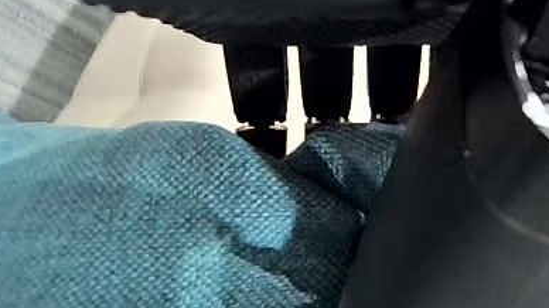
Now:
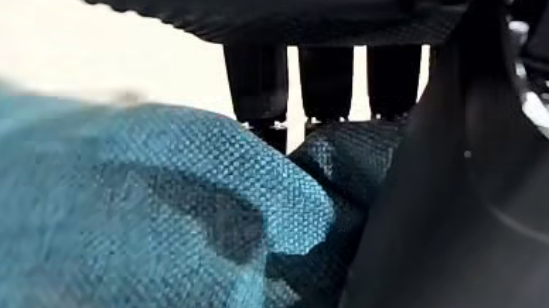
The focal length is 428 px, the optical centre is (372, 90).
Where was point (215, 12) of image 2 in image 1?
on the gripper
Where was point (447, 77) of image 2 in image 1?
on the gripper
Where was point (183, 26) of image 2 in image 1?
on the gripper
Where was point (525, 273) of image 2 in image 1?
on the gripper
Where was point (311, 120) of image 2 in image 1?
on the gripper
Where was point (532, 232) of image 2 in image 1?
on the gripper
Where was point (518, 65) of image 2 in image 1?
on the gripper
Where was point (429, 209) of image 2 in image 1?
on the gripper
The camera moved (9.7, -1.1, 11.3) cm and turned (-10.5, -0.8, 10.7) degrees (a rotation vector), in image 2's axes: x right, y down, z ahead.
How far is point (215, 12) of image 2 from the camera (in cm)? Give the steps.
Same point in image 1: it moves with the camera, so can't triangulate
Estimated depth ≈ 7.4 cm
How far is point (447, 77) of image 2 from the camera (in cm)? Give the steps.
Same point in image 1: it moves with the camera, so can't triangulate
Estimated depth ≈ 7.2 cm
